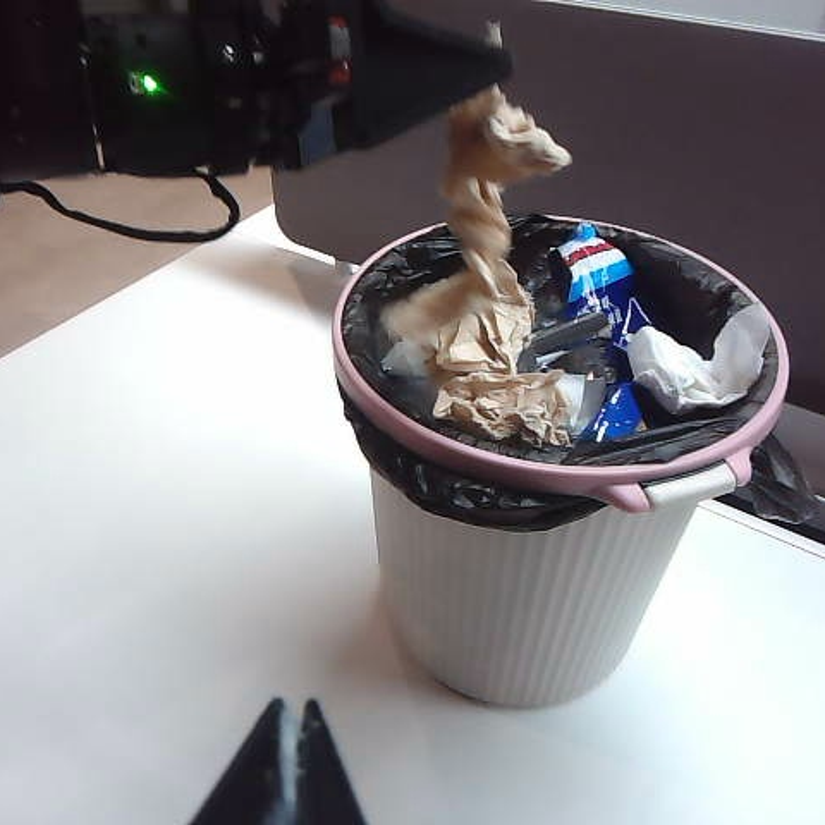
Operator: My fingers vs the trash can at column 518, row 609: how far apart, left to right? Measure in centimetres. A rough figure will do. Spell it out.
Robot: Nine centimetres to the right.
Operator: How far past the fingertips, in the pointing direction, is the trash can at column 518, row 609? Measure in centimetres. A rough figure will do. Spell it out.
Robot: Twenty-six centimetres.
